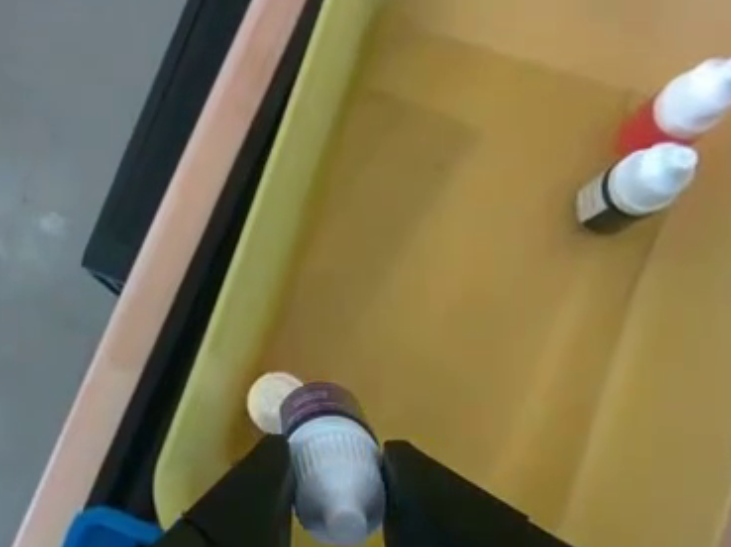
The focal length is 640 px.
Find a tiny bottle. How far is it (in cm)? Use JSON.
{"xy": [638, 187], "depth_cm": 17.7}
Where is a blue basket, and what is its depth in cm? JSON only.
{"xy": [109, 536], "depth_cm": 16.7}
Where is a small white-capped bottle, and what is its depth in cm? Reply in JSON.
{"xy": [335, 452], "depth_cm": 10.6}
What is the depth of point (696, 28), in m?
0.213
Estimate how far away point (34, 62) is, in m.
1.106
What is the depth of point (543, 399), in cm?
21.1
